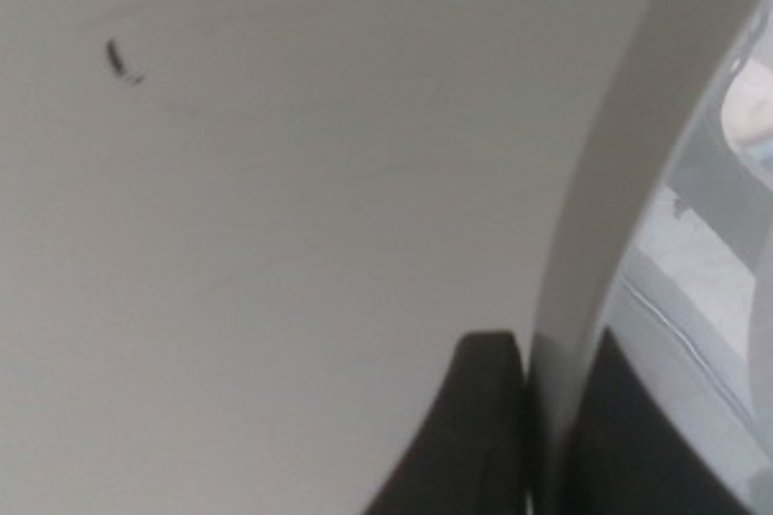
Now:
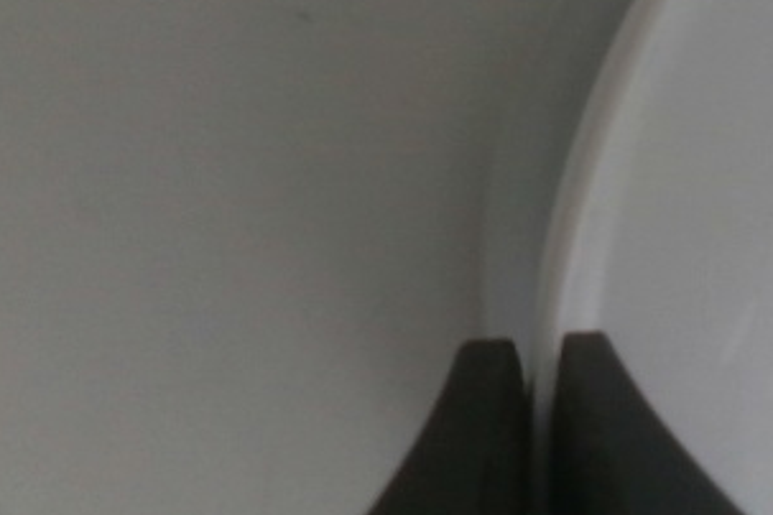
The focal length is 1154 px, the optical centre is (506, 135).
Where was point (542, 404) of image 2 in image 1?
on the gripper
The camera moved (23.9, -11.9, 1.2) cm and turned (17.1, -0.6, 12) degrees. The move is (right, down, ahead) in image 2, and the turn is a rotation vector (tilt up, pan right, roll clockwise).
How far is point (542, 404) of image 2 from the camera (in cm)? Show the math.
In image 1: it moves with the camera, so can't triangulate
Depth by eye: about 11.1 cm
